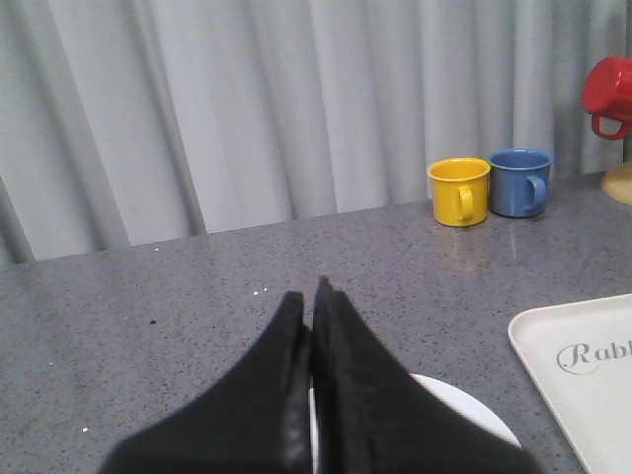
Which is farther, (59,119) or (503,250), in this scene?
(59,119)

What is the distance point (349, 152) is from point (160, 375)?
0.379 metres

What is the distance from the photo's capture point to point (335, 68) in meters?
0.631

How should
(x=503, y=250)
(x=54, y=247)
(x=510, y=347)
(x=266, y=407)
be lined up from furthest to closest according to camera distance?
(x=54, y=247) > (x=503, y=250) > (x=510, y=347) > (x=266, y=407)

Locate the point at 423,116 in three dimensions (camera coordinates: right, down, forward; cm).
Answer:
(14.7, -13.7, 66.9)

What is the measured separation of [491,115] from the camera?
0.672 metres

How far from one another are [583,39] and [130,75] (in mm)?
595

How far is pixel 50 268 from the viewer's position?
27.85 inches

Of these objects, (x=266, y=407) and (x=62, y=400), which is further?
(x=62, y=400)

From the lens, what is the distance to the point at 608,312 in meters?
0.424

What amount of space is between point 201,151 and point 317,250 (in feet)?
0.699

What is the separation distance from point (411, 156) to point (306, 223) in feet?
0.587

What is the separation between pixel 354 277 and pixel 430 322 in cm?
11.6

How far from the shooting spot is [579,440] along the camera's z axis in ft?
1.042

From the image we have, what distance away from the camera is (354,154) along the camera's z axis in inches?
26.74

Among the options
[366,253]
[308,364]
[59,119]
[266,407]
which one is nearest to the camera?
[266,407]

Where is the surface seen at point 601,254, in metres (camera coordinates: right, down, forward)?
(0.301, 0.041, 0.516)

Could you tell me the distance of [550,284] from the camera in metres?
0.482

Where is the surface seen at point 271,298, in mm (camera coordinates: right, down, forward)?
(-51, 93, 539)

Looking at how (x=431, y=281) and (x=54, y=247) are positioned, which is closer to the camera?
(x=431, y=281)

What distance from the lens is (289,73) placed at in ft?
2.120

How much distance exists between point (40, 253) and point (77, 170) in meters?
0.144

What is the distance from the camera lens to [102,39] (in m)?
0.615
